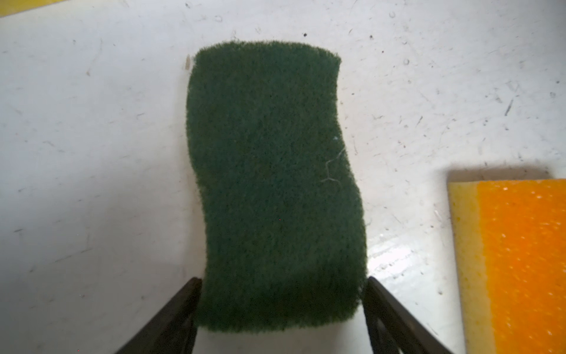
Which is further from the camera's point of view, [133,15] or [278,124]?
[133,15]

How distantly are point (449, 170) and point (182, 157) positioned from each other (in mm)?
146

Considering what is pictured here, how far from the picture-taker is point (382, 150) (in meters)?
0.110

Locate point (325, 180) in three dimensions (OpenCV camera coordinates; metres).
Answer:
(0.018, 0.003, 0.084)

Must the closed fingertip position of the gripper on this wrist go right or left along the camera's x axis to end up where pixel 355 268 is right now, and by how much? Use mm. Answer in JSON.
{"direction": "right", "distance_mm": 32}

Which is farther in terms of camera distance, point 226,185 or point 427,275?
point 427,275

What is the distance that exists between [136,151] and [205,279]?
0.070m

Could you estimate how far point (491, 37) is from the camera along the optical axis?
0.123 m

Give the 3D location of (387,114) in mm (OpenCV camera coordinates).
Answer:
(60, -31, 113)

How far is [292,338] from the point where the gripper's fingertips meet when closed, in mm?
26

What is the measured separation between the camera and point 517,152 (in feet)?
0.380

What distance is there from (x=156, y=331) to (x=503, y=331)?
0.142m

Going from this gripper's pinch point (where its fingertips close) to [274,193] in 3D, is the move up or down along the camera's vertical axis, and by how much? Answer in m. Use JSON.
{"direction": "up", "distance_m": 0.043}

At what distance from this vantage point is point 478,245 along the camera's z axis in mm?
95

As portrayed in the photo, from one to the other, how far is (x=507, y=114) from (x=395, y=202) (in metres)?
0.087

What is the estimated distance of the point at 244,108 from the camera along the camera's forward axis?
0.085m

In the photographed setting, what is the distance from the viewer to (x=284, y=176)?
0.082 meters

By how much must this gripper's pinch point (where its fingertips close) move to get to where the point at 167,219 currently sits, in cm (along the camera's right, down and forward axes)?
(-5.6, -2.9, 0.6)

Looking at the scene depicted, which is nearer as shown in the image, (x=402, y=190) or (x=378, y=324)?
(x=378, y=324)

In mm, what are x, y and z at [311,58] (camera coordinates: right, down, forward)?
(13, -48, 90)

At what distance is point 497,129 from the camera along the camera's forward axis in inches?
4.58

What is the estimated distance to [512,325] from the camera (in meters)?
0.087

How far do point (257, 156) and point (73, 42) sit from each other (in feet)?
0.390

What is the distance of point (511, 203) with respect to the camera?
92 millimetres

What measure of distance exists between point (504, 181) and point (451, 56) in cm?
7.4
